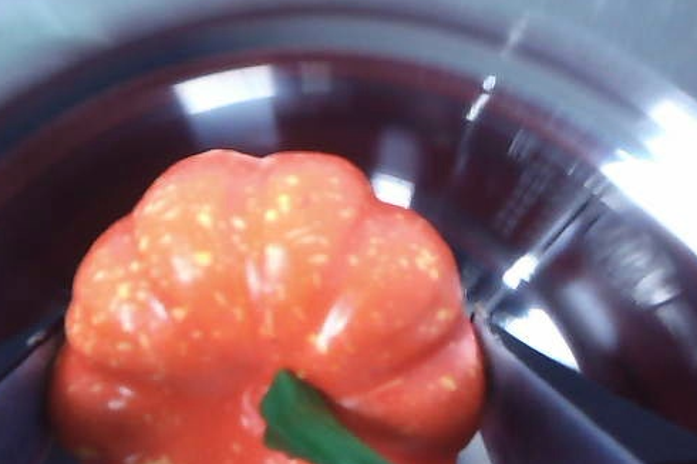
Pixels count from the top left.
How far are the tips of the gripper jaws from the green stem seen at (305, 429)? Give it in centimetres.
Around 4.5 cm.
